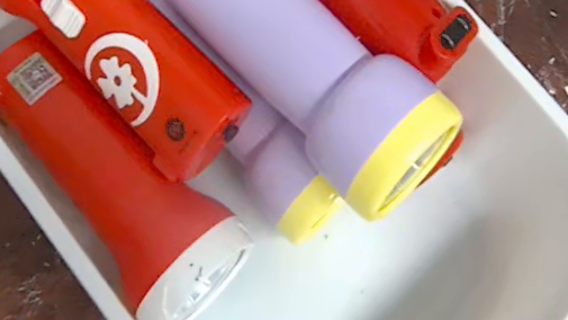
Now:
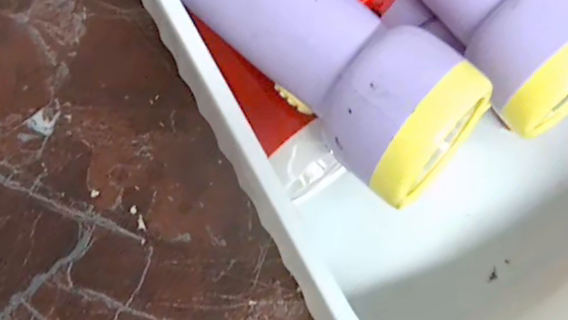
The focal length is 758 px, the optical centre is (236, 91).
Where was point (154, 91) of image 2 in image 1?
[35, 232]
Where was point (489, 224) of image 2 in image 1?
[385, 297]
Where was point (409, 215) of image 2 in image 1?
[305, 306]
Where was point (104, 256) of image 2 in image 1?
out of view
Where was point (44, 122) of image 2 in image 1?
out of view
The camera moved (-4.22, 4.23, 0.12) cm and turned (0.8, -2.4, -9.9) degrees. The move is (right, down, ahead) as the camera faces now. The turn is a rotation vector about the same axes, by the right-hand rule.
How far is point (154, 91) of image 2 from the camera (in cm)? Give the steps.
Same point in image 1: (35, 232)
Lens distortion: small, but non-square pixels can throw off triangulation
Estimated depth ≈ 29.9 cm
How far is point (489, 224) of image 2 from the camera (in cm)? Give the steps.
Same point in image 1: (385, 297)
Lens distortion: small, but non-square pixels can throw off triangulation
Estimated depth ≈ 29.9 cm
